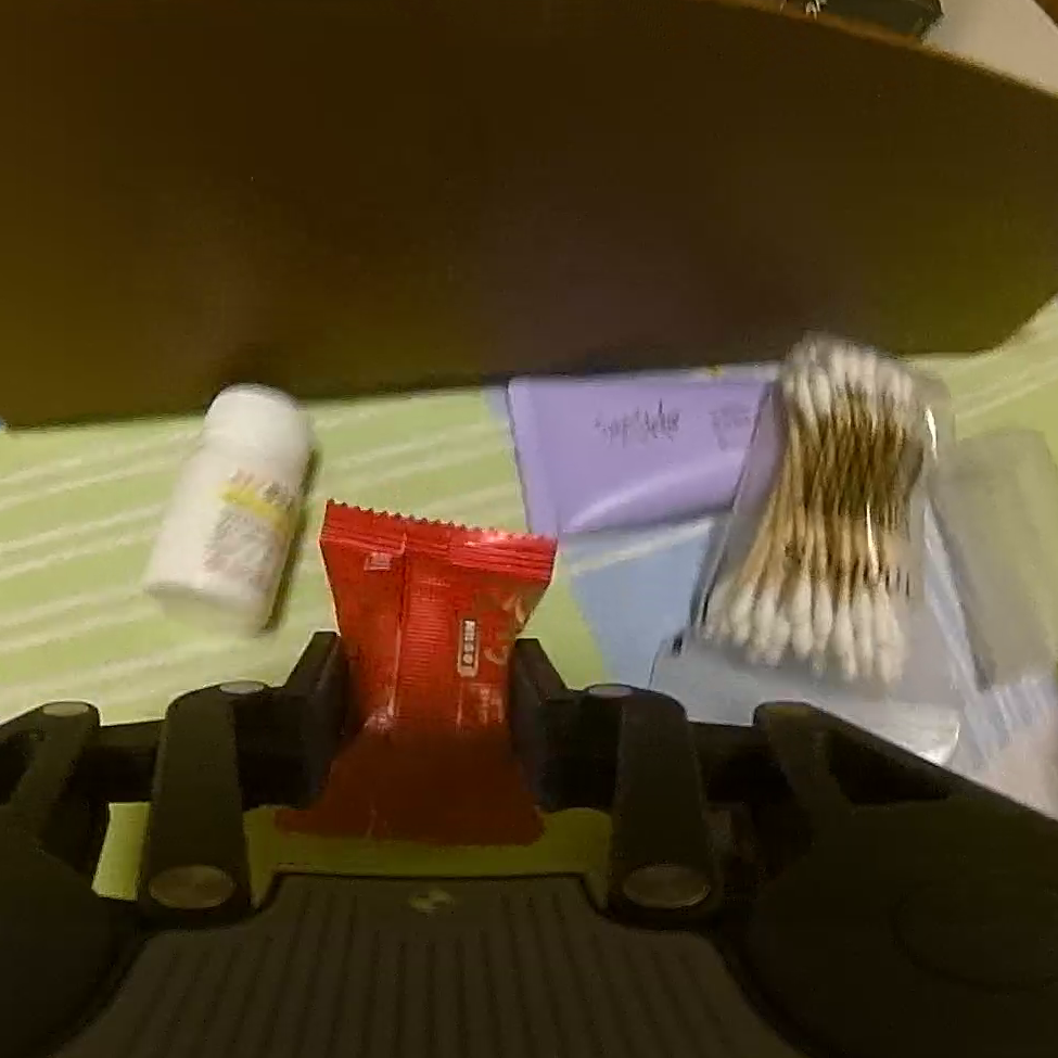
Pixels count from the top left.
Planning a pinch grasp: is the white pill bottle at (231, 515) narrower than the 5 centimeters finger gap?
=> yes
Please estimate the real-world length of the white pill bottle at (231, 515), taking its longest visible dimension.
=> 5.1 centimeters
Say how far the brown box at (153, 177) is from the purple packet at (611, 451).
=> 12.9 centimeters
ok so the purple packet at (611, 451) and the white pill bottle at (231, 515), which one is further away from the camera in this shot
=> the purple packet
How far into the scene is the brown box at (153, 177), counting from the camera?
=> 11.9 centimeters
